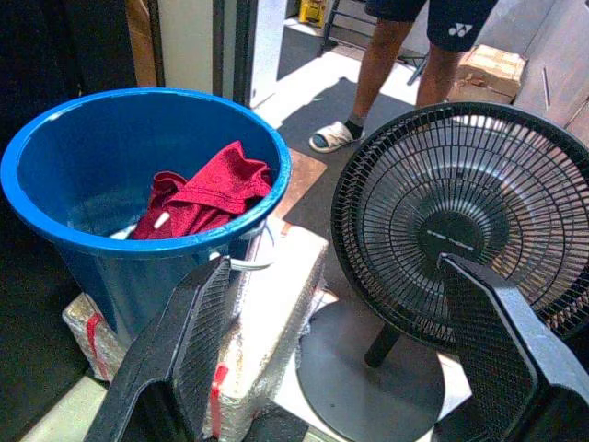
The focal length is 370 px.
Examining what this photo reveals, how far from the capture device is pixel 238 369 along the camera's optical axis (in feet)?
1.90

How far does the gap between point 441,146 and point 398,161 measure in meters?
0.06

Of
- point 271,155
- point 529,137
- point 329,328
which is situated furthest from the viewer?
point 329,328

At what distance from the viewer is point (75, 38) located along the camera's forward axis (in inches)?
19.02

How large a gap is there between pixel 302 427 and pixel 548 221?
0.60 meters

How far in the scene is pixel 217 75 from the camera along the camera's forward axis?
1233 mm

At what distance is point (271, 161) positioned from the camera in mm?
508

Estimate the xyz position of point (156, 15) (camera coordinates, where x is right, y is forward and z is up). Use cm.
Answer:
(-46.1, 126.1, 68.9)

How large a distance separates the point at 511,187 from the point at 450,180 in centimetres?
6.7

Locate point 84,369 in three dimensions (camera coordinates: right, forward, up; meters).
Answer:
(-0.431, 0.772, -0.309)

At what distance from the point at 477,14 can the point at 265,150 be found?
0.92 meters

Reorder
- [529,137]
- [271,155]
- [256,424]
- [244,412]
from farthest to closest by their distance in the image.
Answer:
1. [256,424]
2. [244,412]
3. [271,155]
4. [529,137]

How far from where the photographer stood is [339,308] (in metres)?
0.94

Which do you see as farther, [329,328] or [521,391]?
[329,328]

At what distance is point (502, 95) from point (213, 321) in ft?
7.00

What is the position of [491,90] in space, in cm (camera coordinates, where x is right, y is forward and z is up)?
(98.5, 185.2, 63.9)

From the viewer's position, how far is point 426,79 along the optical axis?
128.4 cm

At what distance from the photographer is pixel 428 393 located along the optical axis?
0.82 m

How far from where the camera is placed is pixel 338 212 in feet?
1.83

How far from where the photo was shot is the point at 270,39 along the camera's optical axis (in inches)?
53.74

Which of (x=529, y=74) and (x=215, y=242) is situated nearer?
(x=215, y=242)

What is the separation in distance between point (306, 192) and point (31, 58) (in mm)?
909

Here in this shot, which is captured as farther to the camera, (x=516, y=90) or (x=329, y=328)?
(x=516, y=90)
